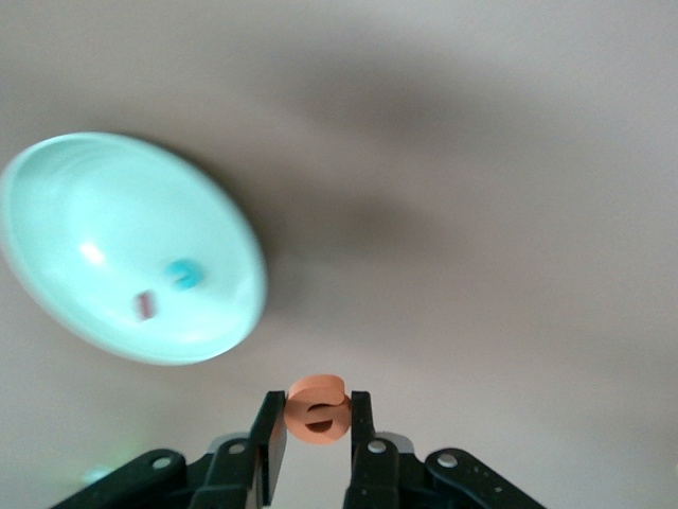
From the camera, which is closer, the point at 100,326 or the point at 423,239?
the point at 423,239

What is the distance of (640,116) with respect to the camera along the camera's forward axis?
23.1cm

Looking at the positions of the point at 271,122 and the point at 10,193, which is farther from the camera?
the point at 10,193

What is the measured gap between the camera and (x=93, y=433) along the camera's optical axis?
19.23 inches

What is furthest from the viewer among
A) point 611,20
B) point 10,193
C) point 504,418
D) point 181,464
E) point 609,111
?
point 504,418

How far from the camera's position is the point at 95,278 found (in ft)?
1.121

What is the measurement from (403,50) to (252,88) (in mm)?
93

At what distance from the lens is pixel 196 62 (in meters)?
0.247

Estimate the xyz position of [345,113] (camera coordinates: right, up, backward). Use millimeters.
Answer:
(2, 89, -253)

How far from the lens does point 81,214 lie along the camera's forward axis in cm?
31.0

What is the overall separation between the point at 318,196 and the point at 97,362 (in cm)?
30.4

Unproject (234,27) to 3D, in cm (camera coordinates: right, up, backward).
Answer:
(-6.2, 13.4, -23.5)

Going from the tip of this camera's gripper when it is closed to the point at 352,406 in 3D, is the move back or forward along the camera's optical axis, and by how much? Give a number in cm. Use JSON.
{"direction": "back", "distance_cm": 1.8}

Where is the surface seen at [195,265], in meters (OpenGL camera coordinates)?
(-0.115, -0.005, -0.322)

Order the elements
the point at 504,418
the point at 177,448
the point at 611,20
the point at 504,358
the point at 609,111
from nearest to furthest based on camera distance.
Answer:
the point at 611,20 → the point at 609,111 → the point at 504,358 → the point at 504,418 → the point at 177,448

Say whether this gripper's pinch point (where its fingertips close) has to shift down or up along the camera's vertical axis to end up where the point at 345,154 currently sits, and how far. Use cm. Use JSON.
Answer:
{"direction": "up", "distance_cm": 13.0}

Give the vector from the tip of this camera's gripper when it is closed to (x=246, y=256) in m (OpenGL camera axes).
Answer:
(-0.059, 0.064, -0.134)

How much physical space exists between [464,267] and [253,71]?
19.3cm

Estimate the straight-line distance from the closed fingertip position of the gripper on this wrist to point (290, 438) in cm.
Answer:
30.7

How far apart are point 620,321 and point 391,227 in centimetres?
18.8

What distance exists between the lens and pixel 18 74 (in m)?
0.266

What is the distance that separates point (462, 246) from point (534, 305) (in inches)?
3.03

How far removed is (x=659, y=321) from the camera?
0.301m

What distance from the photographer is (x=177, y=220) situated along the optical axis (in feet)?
0.993

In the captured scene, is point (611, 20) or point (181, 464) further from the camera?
point (611, 20)

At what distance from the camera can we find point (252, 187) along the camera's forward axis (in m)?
0.286

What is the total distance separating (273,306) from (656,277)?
0.283 m
